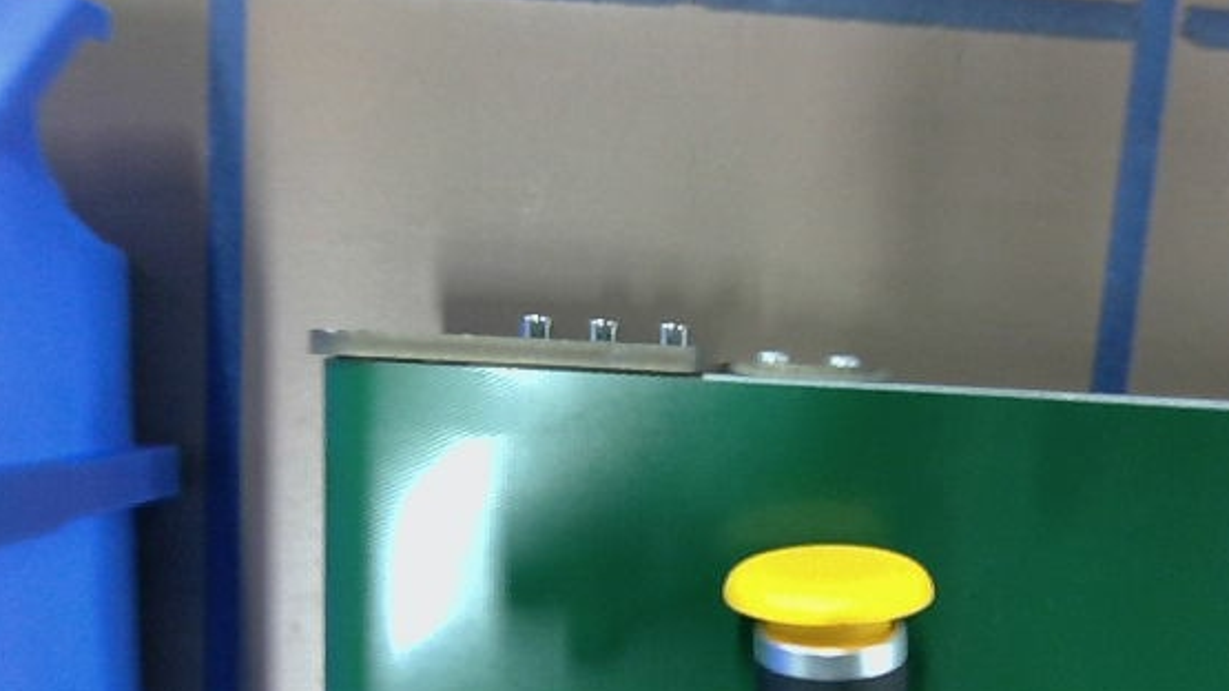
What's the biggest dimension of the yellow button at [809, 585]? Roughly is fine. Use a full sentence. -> The span of the yellow button at [809, 585] along its longest direction is 4 centimeters.
